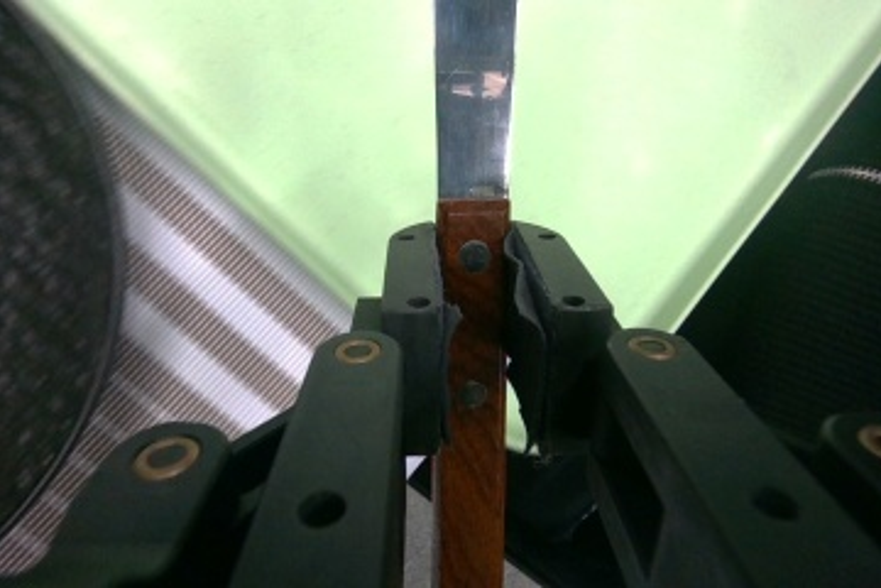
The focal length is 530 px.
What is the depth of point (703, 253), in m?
0.22
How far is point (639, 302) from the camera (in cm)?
21.3
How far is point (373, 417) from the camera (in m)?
0.06
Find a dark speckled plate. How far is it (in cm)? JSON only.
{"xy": [15, 214], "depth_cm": 14.4}
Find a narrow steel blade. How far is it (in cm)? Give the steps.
Location: (488, 116)
Opposite edges: (436, 99), (510, 99)
Span in the image = 510 - 436 = 74 px
Physical span ~ 1.3 cm
Depth = focal length * physical span / span in the image = 530 * 1.3 / 74 = 9.3 cm
